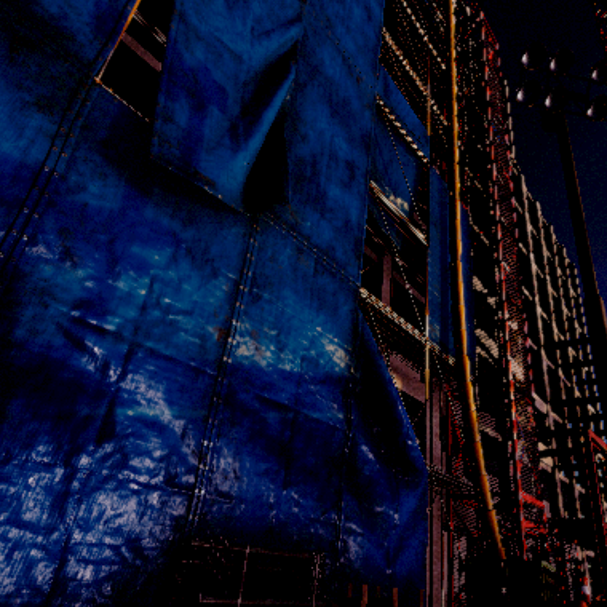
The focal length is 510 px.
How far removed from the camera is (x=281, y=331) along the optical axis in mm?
11361

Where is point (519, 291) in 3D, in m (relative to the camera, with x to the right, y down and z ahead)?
(10.12, -0.56, 22.78)

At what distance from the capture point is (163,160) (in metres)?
9.16

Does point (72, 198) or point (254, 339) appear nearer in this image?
point (72, 198)

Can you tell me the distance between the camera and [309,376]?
11734 mm

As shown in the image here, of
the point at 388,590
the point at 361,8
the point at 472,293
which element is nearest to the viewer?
the point at 388,590

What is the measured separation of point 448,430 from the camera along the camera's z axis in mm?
19821

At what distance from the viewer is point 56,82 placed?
854 centimetres

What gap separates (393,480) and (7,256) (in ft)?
32.8

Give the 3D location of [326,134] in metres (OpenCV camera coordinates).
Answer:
(0.71, -4.88, 14.56)

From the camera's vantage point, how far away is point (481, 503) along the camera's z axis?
48.6ft

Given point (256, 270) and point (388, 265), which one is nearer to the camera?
point (256, 270)

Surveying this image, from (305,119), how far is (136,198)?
6.41 metres

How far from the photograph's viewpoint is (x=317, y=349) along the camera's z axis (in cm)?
1215

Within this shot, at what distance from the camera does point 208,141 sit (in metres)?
10.3

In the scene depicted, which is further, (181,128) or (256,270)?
(256,270)

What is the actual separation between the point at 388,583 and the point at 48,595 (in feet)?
25.6

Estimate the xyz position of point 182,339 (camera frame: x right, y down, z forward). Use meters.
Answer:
(-2.07, 0.61, 9.36)

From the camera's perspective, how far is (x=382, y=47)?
20.5 meters

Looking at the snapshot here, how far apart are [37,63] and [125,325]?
431 centimetres

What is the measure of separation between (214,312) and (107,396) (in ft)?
8.46

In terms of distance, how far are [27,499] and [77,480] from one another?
2.07ft

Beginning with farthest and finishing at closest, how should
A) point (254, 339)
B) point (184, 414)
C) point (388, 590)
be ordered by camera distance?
point (388, 590) → point (254, 339) → point (184, 414)
